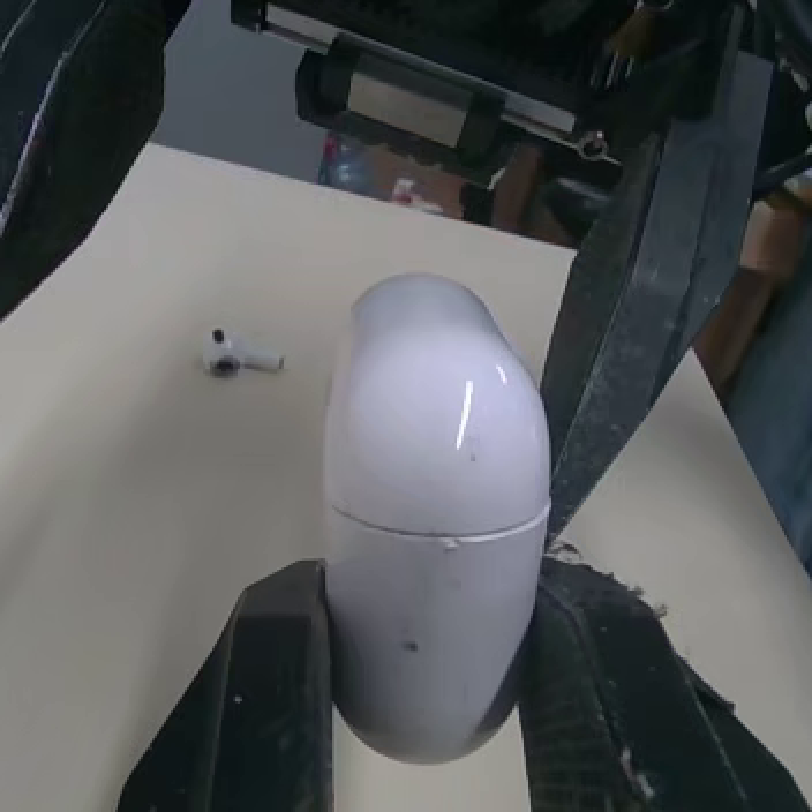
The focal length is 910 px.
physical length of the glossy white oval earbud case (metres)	0.05
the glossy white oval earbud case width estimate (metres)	0.02
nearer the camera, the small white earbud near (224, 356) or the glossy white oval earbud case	glossy white oval earbud case
